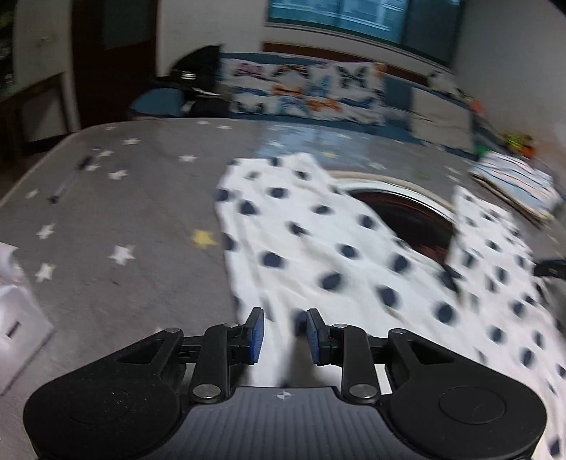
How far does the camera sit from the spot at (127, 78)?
174.6 centimetres

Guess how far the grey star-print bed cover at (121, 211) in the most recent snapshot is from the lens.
24.7 centimetres

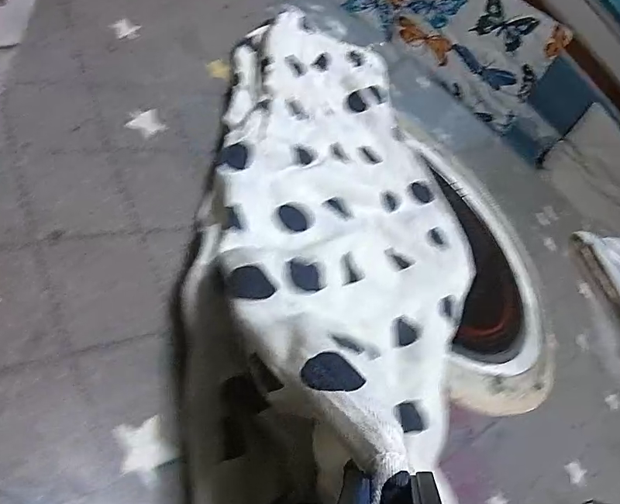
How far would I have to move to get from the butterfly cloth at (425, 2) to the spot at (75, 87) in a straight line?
183.6 centimetres

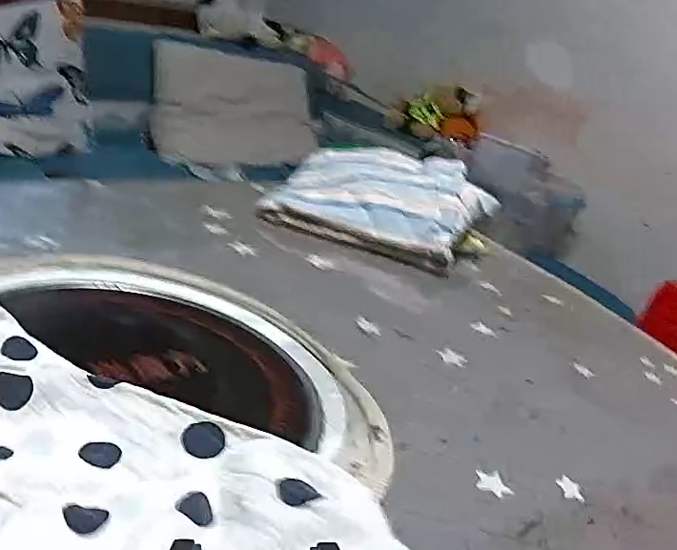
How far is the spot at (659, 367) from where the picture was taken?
66.0 centimetres

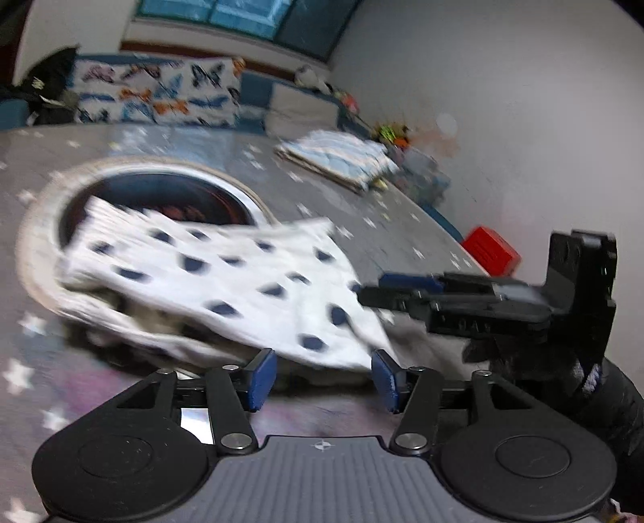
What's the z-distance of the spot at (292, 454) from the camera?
5.7 centimetres

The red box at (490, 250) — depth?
140.0 centimetres

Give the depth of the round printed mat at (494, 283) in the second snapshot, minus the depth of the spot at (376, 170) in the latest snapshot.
-12.3 centimetres

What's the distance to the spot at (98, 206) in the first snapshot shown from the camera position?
25.1 centimetres

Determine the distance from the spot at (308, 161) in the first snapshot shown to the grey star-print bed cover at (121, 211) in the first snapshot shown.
23.3 centimetres

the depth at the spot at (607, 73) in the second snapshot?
240.1 centimetres

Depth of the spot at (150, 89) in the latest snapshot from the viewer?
127.4 centimetres

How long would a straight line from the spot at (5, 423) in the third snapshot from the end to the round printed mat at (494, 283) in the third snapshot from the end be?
40.6 centimetres

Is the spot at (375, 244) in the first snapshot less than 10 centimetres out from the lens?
nope

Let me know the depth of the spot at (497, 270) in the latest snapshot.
138.3 centimetres

